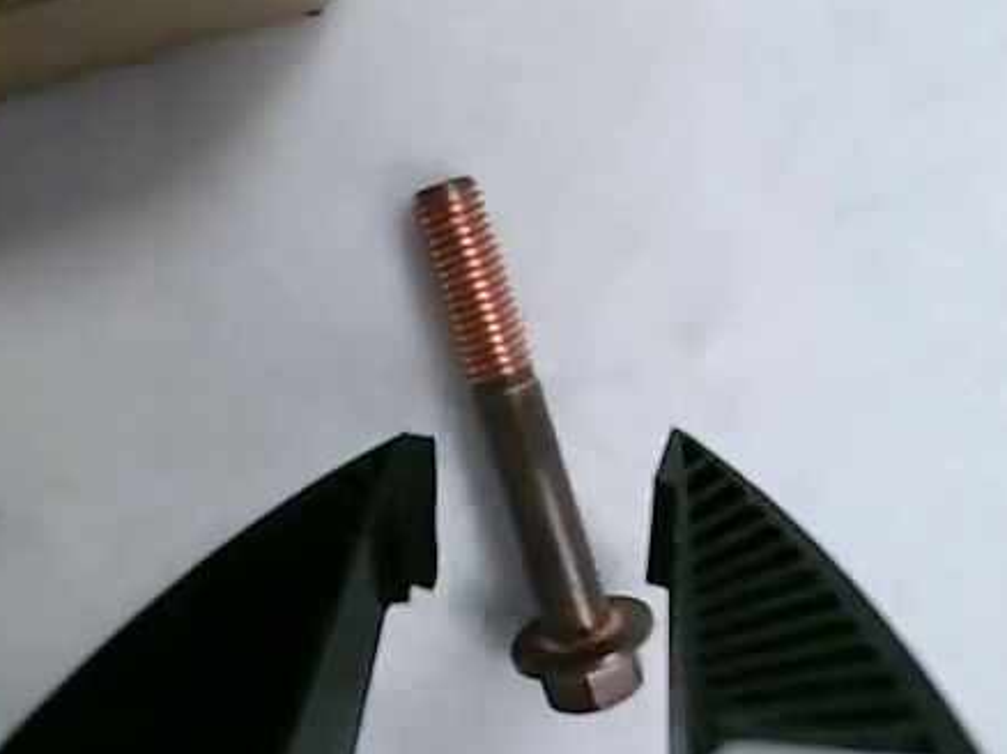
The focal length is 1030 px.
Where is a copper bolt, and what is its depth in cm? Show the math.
Position in the image: (520, 440)
Edges: (484, 200), (599, 712)
Span in pixels = √((599 - 484)² + (712 - 200)²) = 525 px
Actual span ≈ 7.4 cm
Depth = focal length × actual span / span in pixels = 1030 × 7.4 / 525 = 14.5 cm
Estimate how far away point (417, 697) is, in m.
0.158
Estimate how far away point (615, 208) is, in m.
0.150
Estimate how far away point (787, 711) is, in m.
0.088
